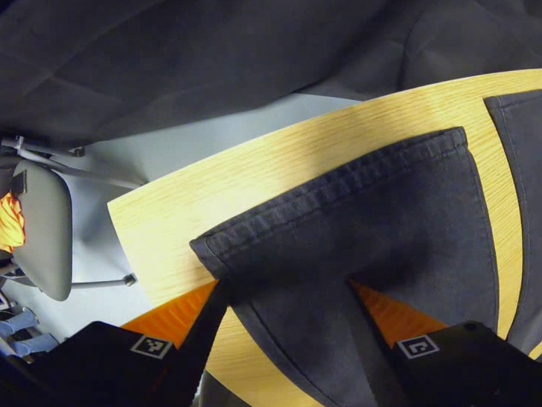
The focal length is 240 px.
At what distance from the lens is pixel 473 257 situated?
0.454 feet

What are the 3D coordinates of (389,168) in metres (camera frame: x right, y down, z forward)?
(0.076, -0.025, 0.138)

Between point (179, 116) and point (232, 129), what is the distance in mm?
215

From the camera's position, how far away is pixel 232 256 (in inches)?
5.85

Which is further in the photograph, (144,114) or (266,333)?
(144,114)

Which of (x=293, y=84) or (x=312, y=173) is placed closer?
(x=312, y=173)

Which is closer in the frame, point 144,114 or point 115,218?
point 115,218

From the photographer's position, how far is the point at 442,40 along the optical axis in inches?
14.78

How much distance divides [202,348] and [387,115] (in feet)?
0.625

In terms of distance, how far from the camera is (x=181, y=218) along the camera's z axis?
15.3 centimetres

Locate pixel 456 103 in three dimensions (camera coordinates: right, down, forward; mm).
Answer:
(147, -88, 131)

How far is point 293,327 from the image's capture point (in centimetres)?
15.0

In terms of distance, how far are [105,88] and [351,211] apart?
629 mm

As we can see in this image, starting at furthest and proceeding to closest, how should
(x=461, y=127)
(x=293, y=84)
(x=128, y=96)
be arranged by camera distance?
(x=293, y=84), (x=128, y=96), (x=461, y=127)

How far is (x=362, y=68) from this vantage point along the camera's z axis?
649 millimetres

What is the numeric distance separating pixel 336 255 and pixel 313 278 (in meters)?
0.023

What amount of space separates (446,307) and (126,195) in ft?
0.903

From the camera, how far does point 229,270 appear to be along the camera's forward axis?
0.491ft

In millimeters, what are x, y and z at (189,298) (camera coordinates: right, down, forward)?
(-48, 63, 124)

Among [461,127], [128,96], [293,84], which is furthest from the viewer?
[293,84]

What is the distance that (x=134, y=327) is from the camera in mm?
83

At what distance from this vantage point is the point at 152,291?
159mm

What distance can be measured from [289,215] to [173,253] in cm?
8.7
